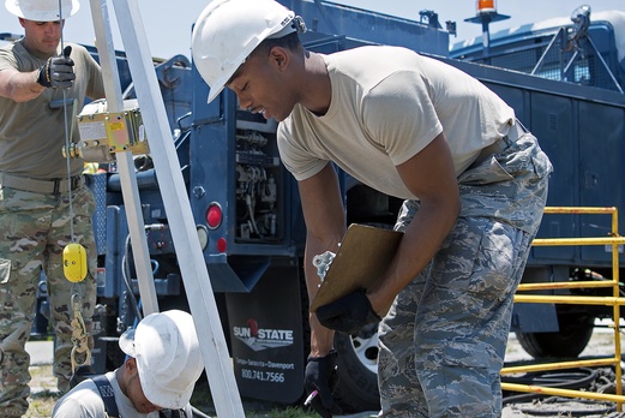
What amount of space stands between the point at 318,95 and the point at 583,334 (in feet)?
25.4

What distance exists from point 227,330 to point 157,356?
11.2 ft

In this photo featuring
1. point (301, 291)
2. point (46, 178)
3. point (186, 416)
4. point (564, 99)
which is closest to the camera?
point (186, 416)

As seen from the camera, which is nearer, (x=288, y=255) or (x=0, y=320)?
(x=0, y=320)

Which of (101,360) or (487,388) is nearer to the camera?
(487,388)

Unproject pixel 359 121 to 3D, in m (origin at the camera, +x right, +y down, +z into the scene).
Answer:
(0.14, -0.26, 2.90)

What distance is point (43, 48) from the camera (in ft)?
14.7

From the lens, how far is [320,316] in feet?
9.73

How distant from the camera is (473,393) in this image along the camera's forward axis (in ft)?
9.43

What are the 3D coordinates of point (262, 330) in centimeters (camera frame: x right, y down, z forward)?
(-32, 78, 609)

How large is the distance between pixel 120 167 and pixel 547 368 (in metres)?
3.04

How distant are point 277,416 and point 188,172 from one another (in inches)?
67.1

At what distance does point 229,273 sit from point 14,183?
1.75 m

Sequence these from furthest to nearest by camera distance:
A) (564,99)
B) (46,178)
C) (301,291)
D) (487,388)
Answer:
(564,99)
(301,291)
(46,178)
(487,388)

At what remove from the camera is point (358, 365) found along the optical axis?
6198 millimetres

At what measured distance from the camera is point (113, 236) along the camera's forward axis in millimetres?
6831

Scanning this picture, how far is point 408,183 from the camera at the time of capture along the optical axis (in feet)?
9.30

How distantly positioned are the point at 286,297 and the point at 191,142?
3.86ft

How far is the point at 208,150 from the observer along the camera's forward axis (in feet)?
19.7

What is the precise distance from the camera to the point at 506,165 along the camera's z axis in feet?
10.1

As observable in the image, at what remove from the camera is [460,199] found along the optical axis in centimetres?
296

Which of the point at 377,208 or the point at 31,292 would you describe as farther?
the point at 377,208

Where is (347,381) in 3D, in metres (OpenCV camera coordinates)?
(0.22, 1.09, 6.10)
